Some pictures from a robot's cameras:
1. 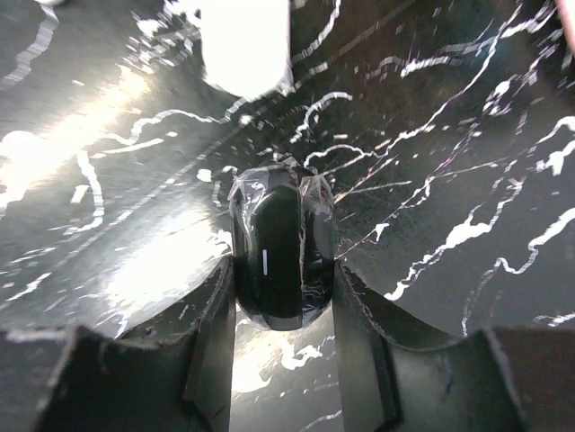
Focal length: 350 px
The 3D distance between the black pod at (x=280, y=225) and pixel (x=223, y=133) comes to 8 centimeters.
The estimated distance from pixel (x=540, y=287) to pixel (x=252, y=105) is 21 centimeters.
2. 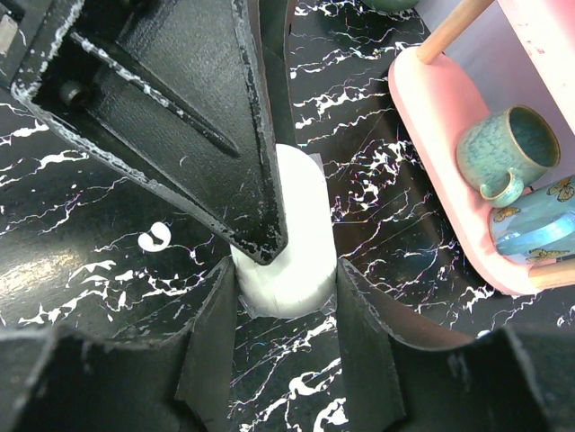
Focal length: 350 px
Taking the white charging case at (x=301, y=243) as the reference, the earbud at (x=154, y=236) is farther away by 20 centimeters.
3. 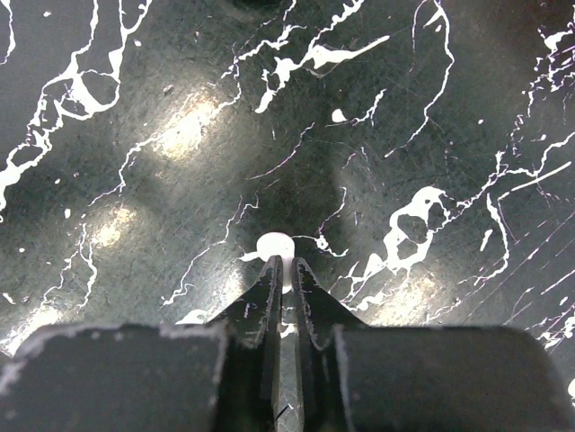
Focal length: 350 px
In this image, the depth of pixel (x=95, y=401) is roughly 3 centimeters.
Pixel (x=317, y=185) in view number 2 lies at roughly 13 centimeters from the camera.
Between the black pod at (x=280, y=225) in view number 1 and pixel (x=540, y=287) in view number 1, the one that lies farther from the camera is pixel (x=540, y=287) in view number 1.
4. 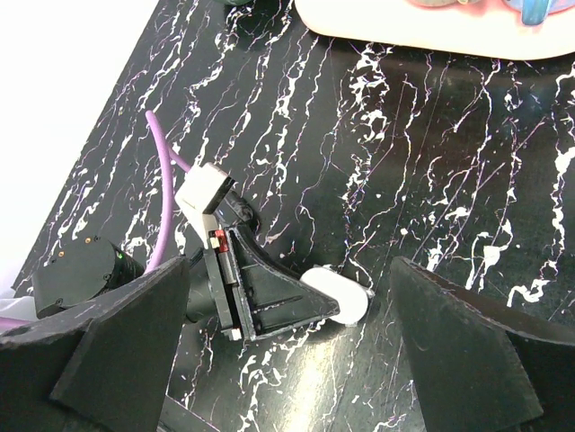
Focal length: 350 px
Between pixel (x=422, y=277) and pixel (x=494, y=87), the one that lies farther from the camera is pixel (x=494, y=87).
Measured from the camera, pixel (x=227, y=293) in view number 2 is 10 centimeters away.
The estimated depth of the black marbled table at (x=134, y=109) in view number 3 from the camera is 16 centimeters.
